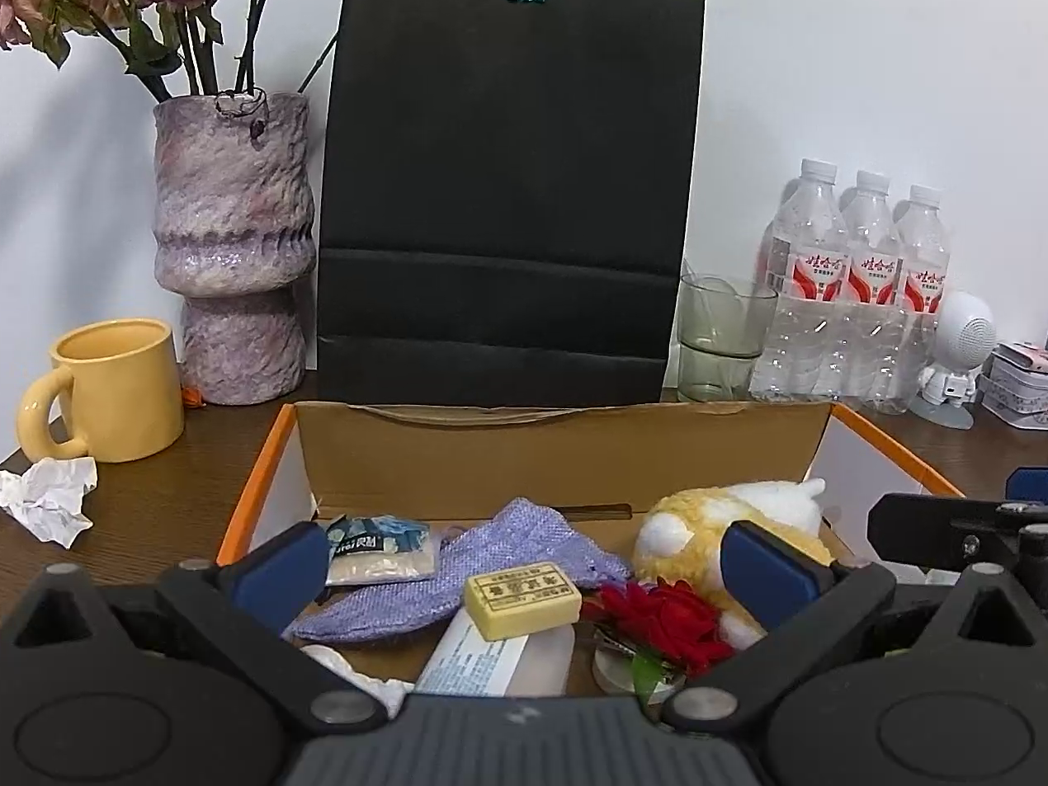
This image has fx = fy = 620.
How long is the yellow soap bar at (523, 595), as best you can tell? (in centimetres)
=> 3.6 centimetres
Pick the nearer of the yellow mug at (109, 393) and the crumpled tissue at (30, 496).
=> the crumpled tissue
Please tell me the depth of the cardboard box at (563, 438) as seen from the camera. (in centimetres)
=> 32.9 centimetres
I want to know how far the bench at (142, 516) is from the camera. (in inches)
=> 12.0 inches
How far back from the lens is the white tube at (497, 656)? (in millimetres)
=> 166 millimetres
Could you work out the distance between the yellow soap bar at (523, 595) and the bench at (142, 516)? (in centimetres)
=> 25.7 centimetres
